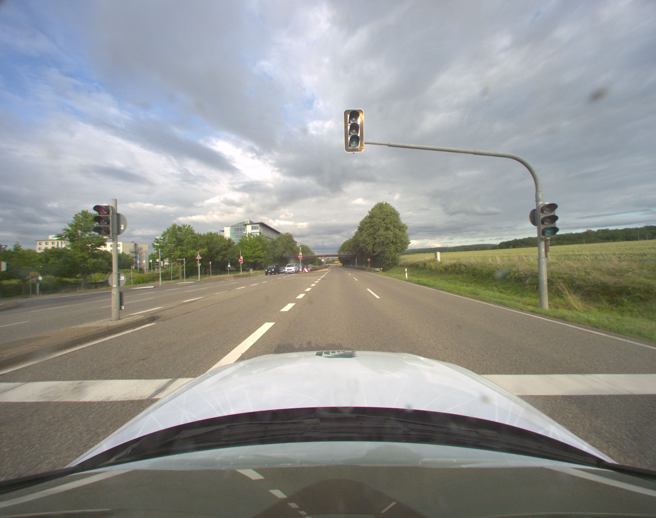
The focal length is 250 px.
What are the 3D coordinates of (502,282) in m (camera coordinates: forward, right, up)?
(14.75, 10.19, -1.50)

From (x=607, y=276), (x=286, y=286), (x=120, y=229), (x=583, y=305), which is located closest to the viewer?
(x=120, y=229)

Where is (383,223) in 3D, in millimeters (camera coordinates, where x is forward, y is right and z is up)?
(45531, 9480, 6215)

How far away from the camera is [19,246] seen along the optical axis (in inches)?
1572

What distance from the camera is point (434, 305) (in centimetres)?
863

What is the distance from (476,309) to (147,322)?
9.71 metres

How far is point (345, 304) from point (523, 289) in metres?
9.98

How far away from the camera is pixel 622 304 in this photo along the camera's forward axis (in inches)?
326

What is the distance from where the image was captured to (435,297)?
10.7m

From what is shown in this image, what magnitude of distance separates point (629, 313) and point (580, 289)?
8.33ft

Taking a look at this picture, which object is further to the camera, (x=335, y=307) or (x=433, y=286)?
(x=433, y=286)

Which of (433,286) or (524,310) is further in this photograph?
(433,286)

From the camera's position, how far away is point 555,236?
8025 millimetres

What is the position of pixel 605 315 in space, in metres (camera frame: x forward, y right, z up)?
(6.96, 7.72, -1.61)

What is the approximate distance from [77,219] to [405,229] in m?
55.0

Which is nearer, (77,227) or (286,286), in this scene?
(286,286)

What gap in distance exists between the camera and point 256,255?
7545 centimetres

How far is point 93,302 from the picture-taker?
14.1m

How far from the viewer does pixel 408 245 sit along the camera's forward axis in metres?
45.5

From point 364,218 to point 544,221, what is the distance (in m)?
47.7

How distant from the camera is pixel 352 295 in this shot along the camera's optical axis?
467 inches

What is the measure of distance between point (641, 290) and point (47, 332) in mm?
17784

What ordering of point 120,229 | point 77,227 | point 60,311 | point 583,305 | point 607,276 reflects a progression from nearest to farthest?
point 120,229, point 583,305, point 607,276, point 60,311, point 77,227
